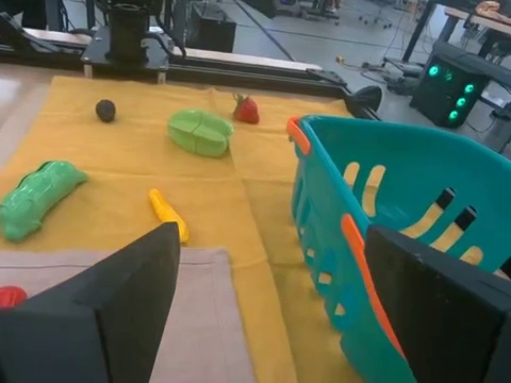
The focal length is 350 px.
Based on the photo, the length of the bumpy green vegetable at (21, 209) is estimated at 7.7cm.
Based on the photo, the length of the green fruit at (199, 131) is estimated at 7.0cm.
The real-world width of the green fruit at (199, 131) is close to 4.6cm.
A grasp on the bumpy green vegetable at (21, 209) requires a jaw opening of about 3.0cm.
